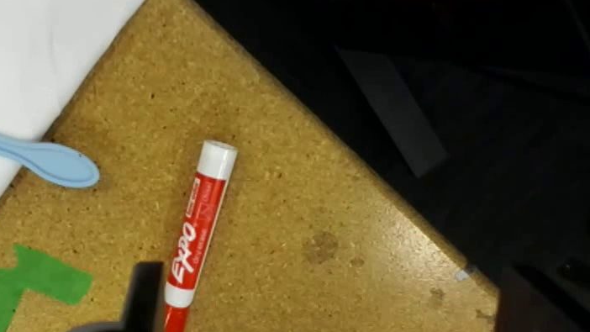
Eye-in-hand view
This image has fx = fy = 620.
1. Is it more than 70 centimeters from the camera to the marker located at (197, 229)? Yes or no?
No.
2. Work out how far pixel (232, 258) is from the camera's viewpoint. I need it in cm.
Around 33.6 centimeters.
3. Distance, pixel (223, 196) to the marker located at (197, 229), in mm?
Around 21 millimeters.
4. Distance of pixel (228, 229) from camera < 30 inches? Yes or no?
Yes.
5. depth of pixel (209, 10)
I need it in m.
Around 0.968 meters.
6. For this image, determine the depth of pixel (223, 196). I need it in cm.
Around 31.3 centimeters.
